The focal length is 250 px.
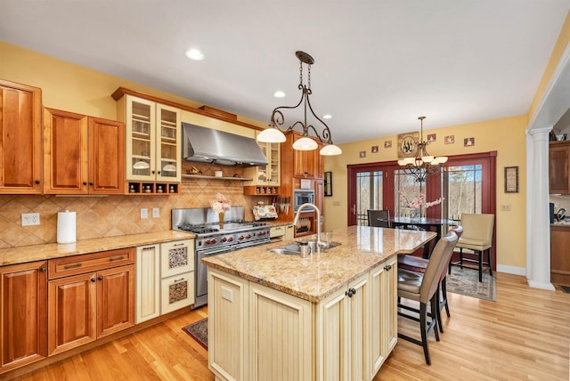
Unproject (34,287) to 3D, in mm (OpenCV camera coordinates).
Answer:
(-1945, 750, 1952)

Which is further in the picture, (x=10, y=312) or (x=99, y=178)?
(x=99, y=178)

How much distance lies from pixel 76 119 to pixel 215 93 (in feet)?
5.12

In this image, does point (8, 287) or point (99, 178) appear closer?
point (8, 287)

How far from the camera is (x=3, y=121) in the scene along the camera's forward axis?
1969 mm

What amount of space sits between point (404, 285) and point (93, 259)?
2749 millimetres

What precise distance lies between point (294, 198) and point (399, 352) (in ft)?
9.07

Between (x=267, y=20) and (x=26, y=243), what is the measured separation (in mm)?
2940

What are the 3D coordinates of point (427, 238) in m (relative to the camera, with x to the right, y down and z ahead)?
(1.47, 0.49, 2.61)

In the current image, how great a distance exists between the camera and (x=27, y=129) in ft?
6.84

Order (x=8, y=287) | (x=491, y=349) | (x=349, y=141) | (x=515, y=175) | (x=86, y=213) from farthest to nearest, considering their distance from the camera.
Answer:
1. (x=349, y=141)
2. (x=515, y=175)
3. (x=86, y=213)
4. (x=491, y=349)
5. (x=8, y=287)

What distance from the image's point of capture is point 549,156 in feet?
13.5

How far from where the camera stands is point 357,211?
606cm

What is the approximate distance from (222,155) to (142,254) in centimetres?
150

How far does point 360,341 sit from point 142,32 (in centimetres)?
285

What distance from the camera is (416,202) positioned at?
4.62 metres

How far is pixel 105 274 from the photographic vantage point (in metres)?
2.29

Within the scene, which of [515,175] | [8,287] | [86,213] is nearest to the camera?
[8,287]

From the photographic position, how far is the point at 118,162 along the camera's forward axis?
2.66 metres

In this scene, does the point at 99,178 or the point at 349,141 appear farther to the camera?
the point at 349,141

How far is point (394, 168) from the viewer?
5492 millimetres

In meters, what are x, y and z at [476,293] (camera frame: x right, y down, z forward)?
(2.64, 1.41, 3.46)

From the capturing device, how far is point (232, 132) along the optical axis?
12.3 feet
